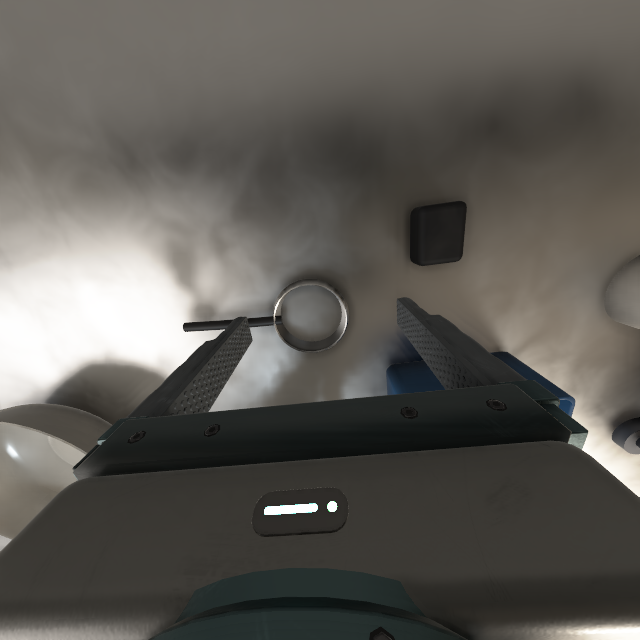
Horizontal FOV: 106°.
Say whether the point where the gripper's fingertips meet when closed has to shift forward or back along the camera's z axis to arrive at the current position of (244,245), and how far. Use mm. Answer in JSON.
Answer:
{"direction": "forward", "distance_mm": 25}

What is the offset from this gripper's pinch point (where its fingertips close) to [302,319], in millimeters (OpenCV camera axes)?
(-21, -1, 51)

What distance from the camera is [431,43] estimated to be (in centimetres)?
17.8

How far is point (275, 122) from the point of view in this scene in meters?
0.197

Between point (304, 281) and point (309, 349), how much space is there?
7.5 cm

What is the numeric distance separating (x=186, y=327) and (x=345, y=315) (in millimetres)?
163

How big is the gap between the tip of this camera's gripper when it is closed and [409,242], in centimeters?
11.5

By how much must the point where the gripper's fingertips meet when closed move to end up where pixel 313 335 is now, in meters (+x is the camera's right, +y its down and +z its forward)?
(-0.009, 0.017, 0.058)

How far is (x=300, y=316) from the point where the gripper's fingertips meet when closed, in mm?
55

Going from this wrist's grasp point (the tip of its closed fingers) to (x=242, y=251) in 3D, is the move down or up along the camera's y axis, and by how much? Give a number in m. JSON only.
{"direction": "up", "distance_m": 0.068}

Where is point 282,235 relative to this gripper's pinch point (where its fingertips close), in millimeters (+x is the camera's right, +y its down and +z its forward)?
(-38, -81, 21)

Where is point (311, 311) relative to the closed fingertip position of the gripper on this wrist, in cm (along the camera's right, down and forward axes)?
(-1.1, -0.9, 4.7)

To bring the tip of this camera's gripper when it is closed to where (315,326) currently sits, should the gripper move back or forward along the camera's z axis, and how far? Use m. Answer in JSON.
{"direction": "forward", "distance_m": 0.054}

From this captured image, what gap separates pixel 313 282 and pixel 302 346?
75mm

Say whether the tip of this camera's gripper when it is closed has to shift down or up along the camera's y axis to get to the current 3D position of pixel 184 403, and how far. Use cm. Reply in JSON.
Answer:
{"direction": "down", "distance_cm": 3.9}

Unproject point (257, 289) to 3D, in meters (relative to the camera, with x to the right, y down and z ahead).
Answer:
(-0.065, -0.032, 0.250)

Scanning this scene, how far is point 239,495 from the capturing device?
0.170ft

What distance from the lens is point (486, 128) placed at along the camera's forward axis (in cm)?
19.6

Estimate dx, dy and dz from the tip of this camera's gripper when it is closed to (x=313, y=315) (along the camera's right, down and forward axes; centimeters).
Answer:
(-0.9, -0.5, 4.9)

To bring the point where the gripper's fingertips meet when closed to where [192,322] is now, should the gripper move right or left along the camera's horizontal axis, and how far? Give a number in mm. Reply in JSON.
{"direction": "left", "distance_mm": 133}
